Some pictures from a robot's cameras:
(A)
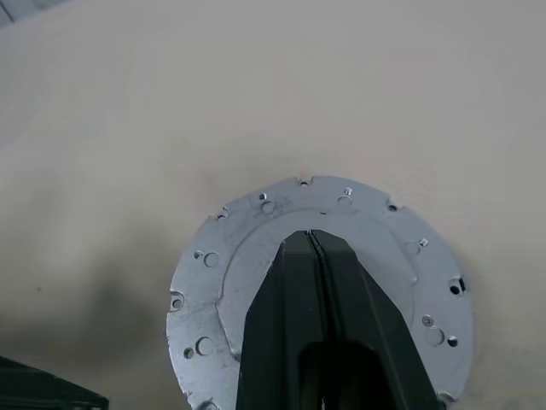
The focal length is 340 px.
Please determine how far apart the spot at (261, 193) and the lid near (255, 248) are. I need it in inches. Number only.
0.9
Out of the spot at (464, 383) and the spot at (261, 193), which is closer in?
spot at (464, 383)
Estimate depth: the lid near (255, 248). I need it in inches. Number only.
4.2
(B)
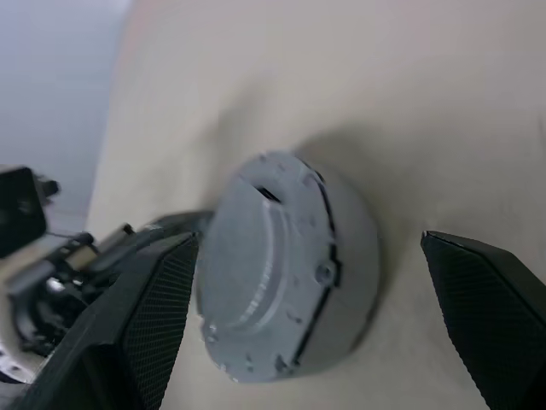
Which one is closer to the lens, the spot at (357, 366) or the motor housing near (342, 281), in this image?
motor housing near (342, 281)
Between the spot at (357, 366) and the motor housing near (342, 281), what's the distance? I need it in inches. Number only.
1.8
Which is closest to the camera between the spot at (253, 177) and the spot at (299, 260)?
spot at (299, 260)
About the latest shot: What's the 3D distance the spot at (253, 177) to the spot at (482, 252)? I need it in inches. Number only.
3.2
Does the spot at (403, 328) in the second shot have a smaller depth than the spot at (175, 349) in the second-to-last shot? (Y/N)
N
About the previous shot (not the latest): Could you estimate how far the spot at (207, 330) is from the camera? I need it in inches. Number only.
3.6
